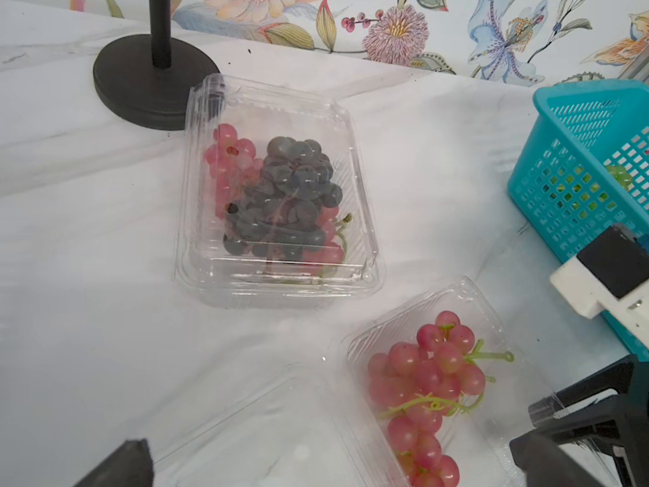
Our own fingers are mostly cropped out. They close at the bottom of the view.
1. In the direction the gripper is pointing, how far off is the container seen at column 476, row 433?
around 13.1 centimeters
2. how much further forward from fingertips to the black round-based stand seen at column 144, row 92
around 28.8 centimeters
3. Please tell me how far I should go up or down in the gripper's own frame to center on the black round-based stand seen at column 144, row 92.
up by 4.8 centimeters
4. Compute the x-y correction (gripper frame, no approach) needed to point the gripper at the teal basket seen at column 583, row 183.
right by 22.6 centimeters; down by 2.6 centimeters
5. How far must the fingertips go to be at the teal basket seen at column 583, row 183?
around 36.1 centimeters
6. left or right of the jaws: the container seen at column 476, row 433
right
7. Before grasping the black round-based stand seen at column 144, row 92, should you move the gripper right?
no
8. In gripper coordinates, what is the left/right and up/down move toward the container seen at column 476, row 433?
right by 10.0 centimeters; down by 15.5 centimeters
